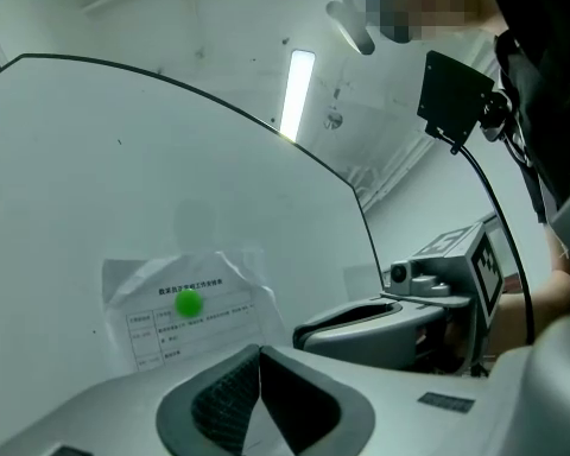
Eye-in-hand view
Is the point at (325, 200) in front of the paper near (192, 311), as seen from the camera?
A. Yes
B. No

B.

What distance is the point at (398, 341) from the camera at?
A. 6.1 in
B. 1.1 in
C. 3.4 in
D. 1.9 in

C.

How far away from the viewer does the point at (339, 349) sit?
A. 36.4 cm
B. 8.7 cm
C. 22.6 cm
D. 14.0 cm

B.

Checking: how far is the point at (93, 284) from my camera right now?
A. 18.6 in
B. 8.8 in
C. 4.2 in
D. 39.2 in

C.

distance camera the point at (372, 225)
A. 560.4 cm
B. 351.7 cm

B.

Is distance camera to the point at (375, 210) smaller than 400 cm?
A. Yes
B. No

A.

